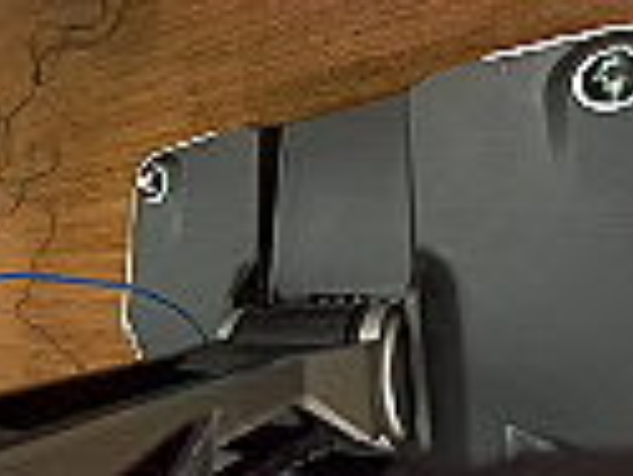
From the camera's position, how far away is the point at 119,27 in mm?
957

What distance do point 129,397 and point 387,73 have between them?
23.57 inches

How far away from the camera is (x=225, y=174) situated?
59.0cm

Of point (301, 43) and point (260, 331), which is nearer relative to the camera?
point (260, 331)

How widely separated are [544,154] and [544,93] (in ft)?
0.187

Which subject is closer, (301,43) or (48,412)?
(48,412)

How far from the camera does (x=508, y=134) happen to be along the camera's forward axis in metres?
0.434

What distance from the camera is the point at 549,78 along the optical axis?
42.6 cm

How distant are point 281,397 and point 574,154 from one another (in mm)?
326

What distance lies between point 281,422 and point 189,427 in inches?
6.18

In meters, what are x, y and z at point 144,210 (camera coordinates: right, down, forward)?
(-0.250, -0.041, 0.652)

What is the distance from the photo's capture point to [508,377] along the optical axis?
0.400 metres

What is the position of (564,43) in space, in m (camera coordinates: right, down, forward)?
(0.222, -0.175, 0.422)

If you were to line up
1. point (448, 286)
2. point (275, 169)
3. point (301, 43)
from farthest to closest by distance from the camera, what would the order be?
point (301, 43), point (275, 169), point (448, 286)

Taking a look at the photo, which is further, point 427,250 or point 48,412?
point 427,250

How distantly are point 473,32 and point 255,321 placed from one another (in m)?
0.503

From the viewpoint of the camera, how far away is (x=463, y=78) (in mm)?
461

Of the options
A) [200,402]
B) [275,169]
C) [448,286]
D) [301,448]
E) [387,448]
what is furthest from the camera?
[275,169]

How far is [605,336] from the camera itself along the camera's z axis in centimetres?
38.1

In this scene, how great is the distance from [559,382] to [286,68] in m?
0.625

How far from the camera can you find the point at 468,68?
0.460 metres

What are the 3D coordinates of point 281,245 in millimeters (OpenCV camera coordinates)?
(-44, 9, 565)

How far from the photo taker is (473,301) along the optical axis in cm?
41.9
